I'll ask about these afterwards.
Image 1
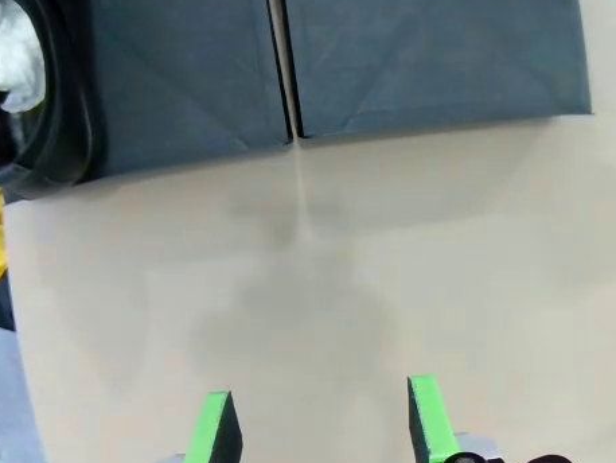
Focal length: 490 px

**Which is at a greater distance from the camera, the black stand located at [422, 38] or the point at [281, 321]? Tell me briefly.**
Probably the point at [281, 321].

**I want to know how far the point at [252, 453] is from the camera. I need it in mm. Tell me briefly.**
That's 363 millimetres.

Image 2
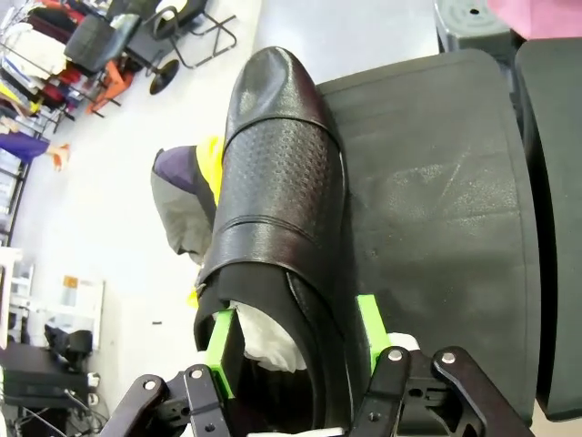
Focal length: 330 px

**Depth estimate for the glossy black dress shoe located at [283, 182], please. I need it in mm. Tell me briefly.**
Estimated at 167 millimetres.

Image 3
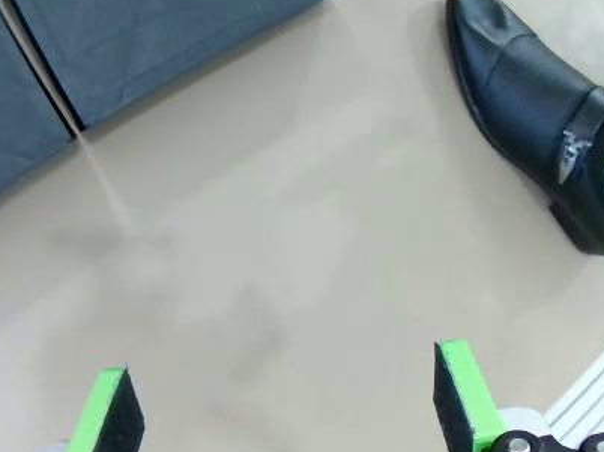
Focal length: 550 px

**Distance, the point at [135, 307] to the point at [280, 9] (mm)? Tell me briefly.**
Straight line: 222 millimetres.

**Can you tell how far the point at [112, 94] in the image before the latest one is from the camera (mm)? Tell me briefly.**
It's 2814 millimetres away.

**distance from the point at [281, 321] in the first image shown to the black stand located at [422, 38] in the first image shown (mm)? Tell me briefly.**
It comes to 228 millimetres.

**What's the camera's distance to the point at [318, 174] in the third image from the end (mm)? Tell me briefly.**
Roughly 372 millimetres.

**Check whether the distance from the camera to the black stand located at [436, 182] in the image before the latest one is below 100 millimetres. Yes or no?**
No

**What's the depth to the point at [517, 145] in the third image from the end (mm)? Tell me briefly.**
Estimated at 373 millimetres.

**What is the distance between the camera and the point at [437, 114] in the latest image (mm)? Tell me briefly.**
432 millimetres from the camera.

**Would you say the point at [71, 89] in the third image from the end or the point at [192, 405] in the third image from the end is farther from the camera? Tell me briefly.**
The point at [192, 405] in the third image from the end sits farther back.

